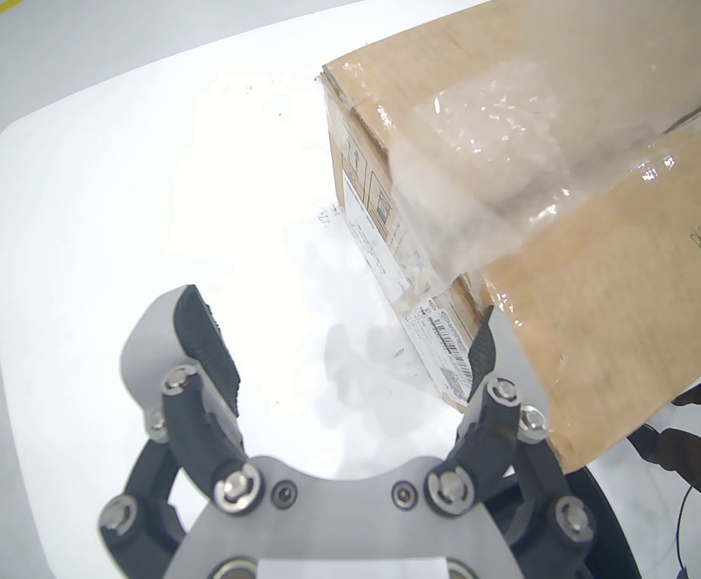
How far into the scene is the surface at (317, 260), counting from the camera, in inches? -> Depth: 12.1 inches.
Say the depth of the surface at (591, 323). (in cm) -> 13.0 centimeters, roughly.
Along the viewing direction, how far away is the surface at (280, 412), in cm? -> About 28.0 centimeters from the camera.
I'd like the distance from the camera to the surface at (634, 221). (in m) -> Roughly 0.138 meters.
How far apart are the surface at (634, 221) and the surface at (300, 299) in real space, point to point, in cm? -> Roughly 26.0 centimeters in a straight line.
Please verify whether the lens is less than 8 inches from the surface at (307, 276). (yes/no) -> no
